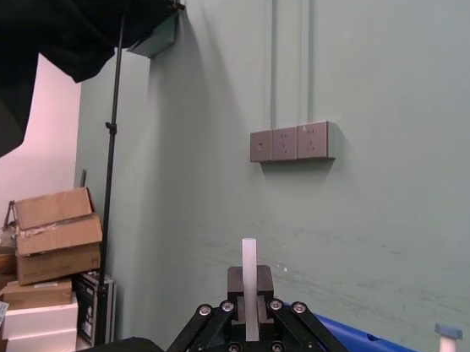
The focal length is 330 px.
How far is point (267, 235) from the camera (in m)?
0.94
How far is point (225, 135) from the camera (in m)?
1.12
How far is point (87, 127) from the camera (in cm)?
234.2
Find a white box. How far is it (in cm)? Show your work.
Location: (37, 321)
Endpoints: (38, 307), (42, 334)
Apparent size = sqrt((42 - 38)^2 + (334 - 307)^2) = 27 px
Real size: about 11.8 cm
Distance from the camera = focal length * real size / apparent size = 330 * 11.8 / 27 = 144.2 cm
